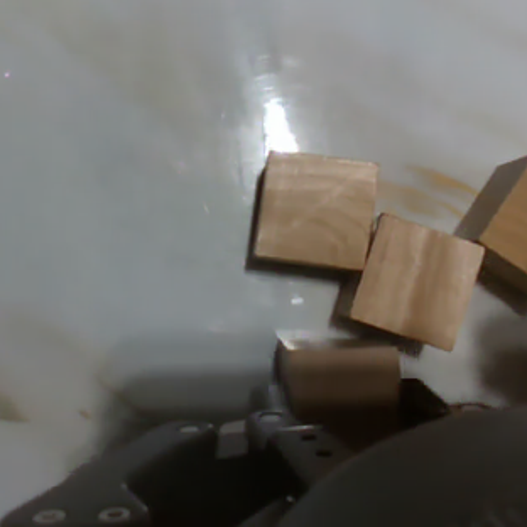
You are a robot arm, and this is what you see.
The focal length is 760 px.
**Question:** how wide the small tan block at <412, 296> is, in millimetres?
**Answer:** It's about 29 millimetres across.

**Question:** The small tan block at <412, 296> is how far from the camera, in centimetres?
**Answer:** Depth: 20.4 centimetres.

